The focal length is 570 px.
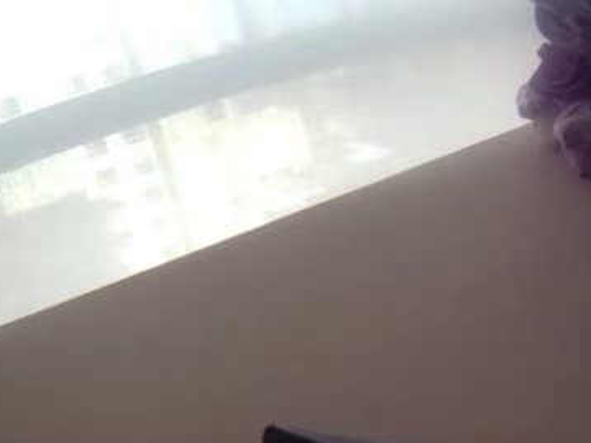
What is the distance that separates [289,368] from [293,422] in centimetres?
4.8

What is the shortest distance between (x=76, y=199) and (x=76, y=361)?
1.118 ft

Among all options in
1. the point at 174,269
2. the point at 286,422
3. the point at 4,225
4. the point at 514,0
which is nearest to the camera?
the point at 286,422

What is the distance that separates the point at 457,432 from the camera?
250mm

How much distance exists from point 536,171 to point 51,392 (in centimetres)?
50.9

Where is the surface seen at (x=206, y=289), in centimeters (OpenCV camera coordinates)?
(-6.9, 5.3, 43.6)

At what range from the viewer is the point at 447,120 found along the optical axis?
0.930 m

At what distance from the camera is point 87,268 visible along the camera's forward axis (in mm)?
669

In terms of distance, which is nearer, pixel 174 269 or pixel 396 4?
pixel 174 269

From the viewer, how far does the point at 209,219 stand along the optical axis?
0.739 m

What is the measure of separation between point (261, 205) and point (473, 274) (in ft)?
1.391

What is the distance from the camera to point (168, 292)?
17.42 inches

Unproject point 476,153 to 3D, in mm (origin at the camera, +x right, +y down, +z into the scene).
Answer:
(222, -83, 656)

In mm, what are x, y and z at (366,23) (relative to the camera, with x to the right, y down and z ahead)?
(125, -297, 830)

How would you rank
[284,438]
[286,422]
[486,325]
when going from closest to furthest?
1. [284,438]
2. [286,422]
3. [486,325]

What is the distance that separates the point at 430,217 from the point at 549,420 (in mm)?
269

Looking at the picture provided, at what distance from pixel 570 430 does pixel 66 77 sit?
62.1 centimetres

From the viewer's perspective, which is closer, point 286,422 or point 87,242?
point 286,422

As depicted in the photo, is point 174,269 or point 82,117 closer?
point 174,269

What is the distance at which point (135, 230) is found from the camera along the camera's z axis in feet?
2.275

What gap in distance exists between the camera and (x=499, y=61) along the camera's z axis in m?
0.996

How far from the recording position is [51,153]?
63.0 centimetres

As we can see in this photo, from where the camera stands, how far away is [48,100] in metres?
0.619
